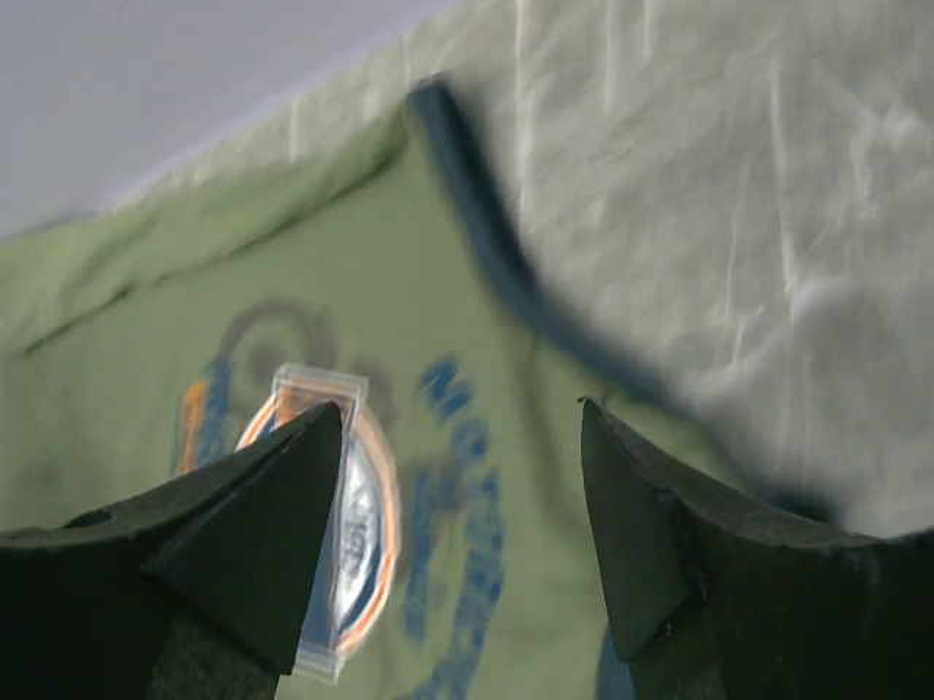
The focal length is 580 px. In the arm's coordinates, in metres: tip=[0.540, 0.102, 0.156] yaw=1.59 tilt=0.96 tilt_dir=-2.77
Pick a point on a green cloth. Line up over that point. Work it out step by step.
Green cloth: pixel (336, 263)
Where the gripper would land: (598, 386)
Gap right in the image ≈ -0.153 m
Gap up in the image ≈ 0.068 m
Image right, in the arm's axes = (cos(yaw), sin(yaw)) = (cos(1.59), sin(1.59)) = (-0.019, 1.000)
Image up, in the arm's axes = (-sin(yaw), cos(yaw)) = (-1.000, -0.019)
Move = gap right × image right + gap up × image up = -0.153 × (-0.019, 1.000) + 0.068 × (-1.000, -0.019) = (-0.065, -0.154) m
Target = tip + move = (0.540, 0.102) + (-0.065, -0.154) = (0.475, -0.052) m
Length of the move = √((-0.065)² + (-0.154)²) = 0.167 m
Already lined up (within 0.02 m)? 0.167 ≥ 0.02, so no
